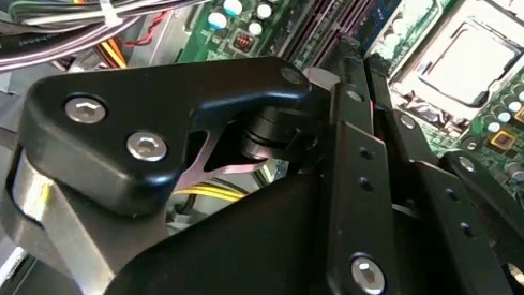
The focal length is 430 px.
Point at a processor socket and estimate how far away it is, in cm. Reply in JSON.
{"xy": [477, 47], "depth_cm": 19.3}
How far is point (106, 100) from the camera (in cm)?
7.5
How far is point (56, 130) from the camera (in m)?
0.065
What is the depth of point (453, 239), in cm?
7.8
